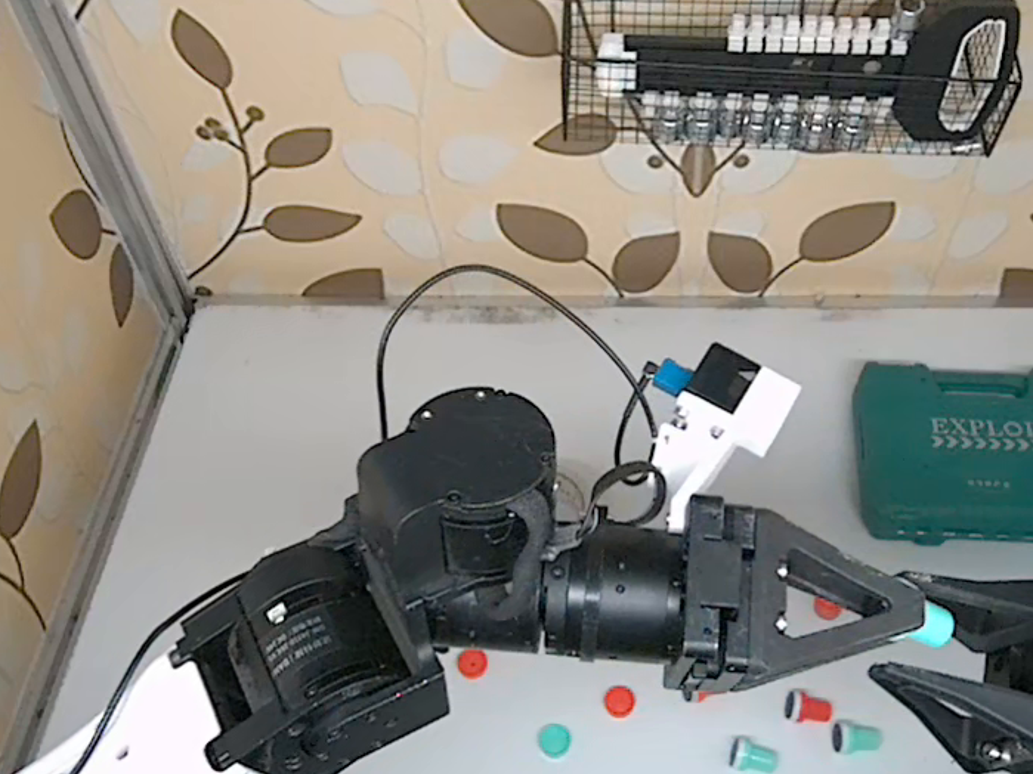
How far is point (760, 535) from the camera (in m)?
0.438
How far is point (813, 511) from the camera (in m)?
1.033
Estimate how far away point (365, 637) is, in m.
0.416
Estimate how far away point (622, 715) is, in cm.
92.9
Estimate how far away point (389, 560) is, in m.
0.399
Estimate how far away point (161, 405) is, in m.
1.171
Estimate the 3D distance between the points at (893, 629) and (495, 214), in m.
0.828
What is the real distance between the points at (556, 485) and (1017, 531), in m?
0.724
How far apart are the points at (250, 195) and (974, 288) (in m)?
0.809
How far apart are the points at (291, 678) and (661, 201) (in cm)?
83.4
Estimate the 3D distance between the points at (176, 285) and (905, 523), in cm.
84.0
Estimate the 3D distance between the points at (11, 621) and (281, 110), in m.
0.538
